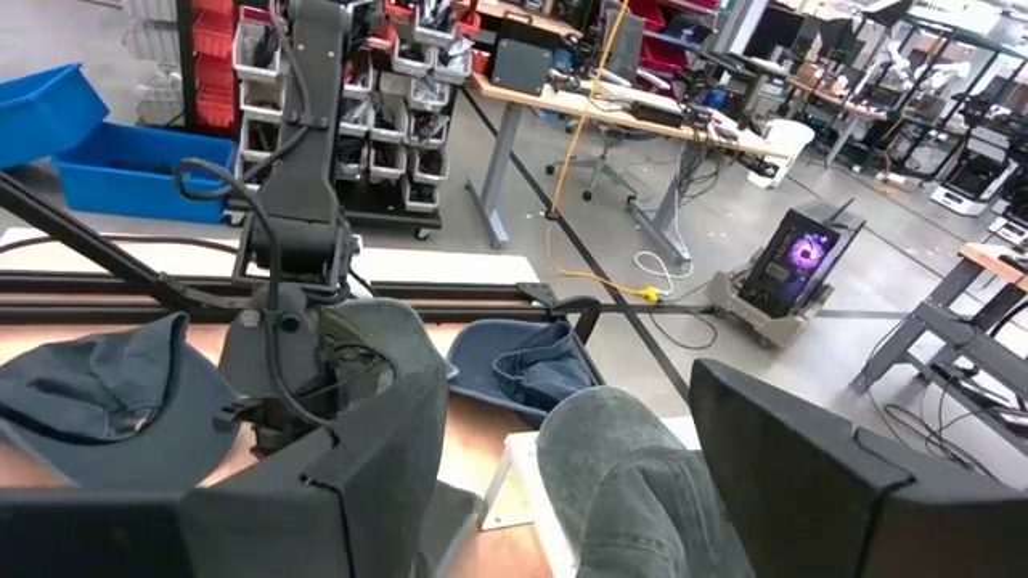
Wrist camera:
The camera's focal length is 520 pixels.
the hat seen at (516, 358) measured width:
18.4 cm
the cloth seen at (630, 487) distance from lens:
38.3 cm
